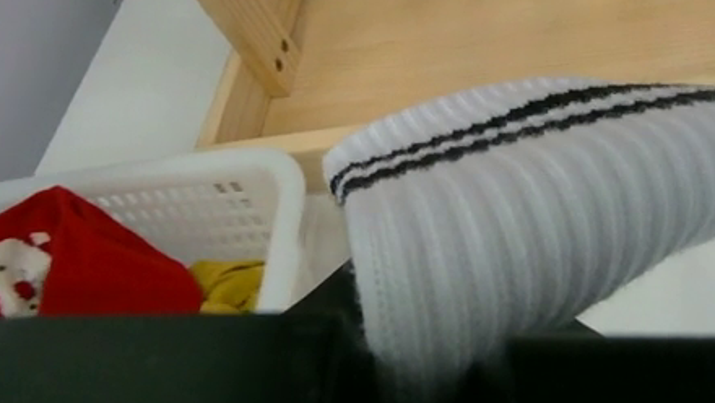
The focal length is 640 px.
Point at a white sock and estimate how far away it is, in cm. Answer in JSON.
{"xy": [506, 203], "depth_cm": 7.1}
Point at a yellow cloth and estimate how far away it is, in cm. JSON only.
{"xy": [231, 285], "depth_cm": 35.2}
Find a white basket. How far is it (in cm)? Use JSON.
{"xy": [231, 203], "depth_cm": 36.2}
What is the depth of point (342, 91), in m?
0.501
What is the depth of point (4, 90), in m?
0.635
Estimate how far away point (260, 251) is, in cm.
38.0
